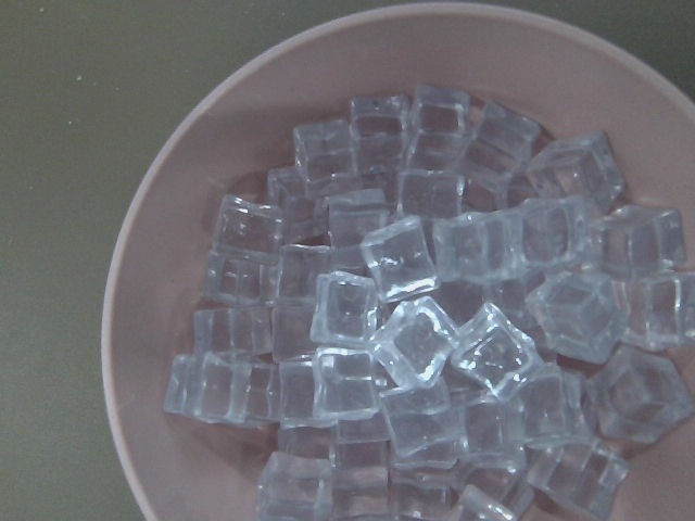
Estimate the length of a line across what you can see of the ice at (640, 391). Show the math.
Physical size: about 3.2 cm
Edge pixels: (599, 421), (675, 366)
Apparent size = sqrt((675 - 599)^2 + (421 - 366)^2) = 94 px
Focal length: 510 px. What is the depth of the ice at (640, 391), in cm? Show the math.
Distance from the camera = focal length * physical size / apparent size = 510 * 3.2 / 94 = 17.4 cm
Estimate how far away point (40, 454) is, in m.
0.277
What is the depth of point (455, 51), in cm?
16.0
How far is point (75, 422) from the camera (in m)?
0.274
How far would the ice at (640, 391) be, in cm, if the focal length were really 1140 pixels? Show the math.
Distance from the camera = focal length * physical size / apparent size = 1140 * 3.2 / 94 = 38.8 cm
